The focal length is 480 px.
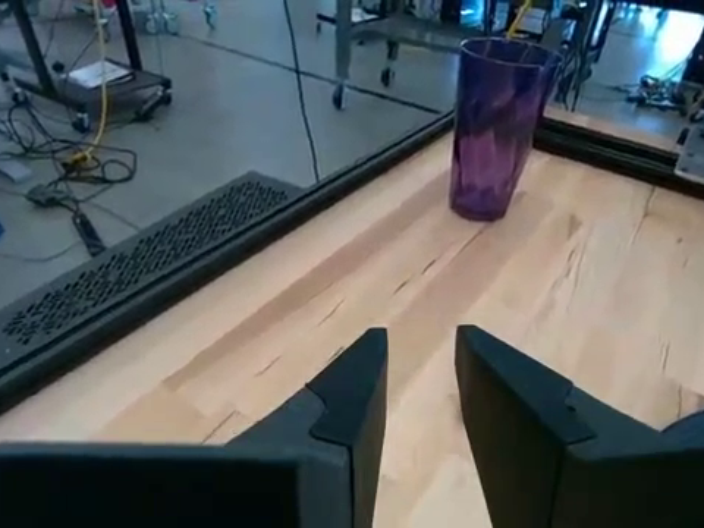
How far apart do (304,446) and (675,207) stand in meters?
0.60

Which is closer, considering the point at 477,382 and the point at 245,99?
the point at 477,382

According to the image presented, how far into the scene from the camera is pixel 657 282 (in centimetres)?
41.0

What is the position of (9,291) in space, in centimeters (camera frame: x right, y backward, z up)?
(-108.8, -156.8, -8.7)

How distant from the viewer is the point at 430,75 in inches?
137.74

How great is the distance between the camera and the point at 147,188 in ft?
6.86

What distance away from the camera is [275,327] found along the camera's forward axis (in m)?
0.36

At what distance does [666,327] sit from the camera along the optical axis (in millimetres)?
365

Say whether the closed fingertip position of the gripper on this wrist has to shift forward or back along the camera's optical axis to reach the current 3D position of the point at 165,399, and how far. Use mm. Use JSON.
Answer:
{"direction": "forward", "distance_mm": 197}

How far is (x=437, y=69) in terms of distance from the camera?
3.64 m

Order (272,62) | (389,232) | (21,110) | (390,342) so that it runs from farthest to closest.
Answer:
(272,62) > (21,110) > (389,232) > (390,342)

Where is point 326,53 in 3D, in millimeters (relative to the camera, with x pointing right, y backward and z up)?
(-199, -3816, 1679)

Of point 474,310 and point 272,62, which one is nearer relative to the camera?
point 474,310

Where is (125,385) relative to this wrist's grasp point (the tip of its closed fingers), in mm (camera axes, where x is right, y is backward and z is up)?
(-163, -206, -58)

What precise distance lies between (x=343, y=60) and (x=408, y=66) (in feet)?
2.85

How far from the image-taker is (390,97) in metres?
3.08

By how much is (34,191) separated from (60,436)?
2.11m

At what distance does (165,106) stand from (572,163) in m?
2.74

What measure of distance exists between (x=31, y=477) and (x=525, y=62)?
484 mm

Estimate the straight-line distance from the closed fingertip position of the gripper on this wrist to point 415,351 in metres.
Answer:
0.24

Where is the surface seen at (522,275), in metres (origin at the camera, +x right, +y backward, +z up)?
(0.152, -0.413, -0.010)

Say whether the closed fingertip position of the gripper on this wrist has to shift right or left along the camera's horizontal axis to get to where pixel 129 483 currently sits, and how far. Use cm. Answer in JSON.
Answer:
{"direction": "left", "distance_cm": 3.3}

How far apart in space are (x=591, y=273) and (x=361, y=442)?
0.41 metres

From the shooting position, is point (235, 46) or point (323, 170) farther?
point (235, 46)

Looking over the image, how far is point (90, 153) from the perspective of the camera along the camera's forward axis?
7.551 ft

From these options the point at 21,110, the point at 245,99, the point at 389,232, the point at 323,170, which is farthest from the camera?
the point at 245,99

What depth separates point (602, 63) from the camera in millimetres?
3638
